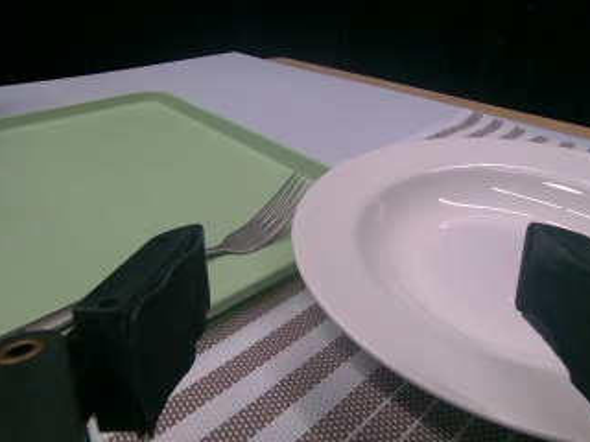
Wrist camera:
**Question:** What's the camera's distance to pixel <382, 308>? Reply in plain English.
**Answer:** From where the picture was taken, pixel <382, 308> is about 151 millimeters away.

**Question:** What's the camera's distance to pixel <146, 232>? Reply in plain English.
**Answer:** From where the picture was taken, pixel <146, 232> is about 250 millimeters away.

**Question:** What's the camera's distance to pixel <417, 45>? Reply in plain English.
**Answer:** From where the picture was taken, pixel <417, 45> is about 1619 millimeters away.

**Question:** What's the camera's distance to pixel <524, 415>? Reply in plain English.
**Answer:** From where the picture was taken, pixel <524, 415> is about 104 millimeters away.

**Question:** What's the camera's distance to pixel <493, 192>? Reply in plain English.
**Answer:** From where the picture was taken, pixel <493, 192> is about 243 millimeters away.

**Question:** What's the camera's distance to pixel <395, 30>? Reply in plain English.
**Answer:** From where the picture was taken, pixel <395, 30> is about 1614 millimeters away.

